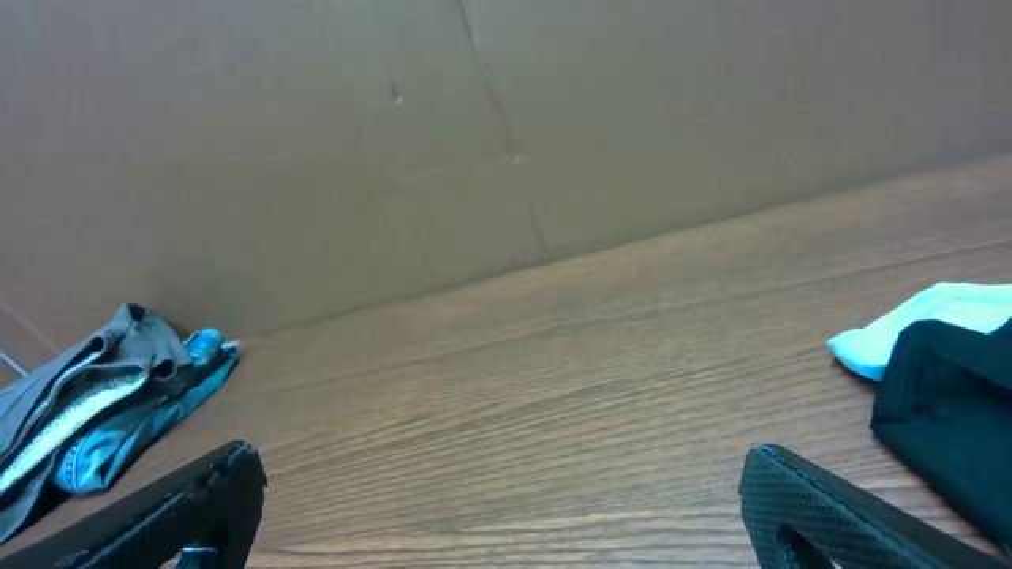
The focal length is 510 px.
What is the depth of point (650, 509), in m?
0.296
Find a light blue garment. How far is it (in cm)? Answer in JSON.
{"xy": [100, 455], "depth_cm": 51.4}
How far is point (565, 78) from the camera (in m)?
0.556
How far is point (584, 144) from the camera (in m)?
0.587
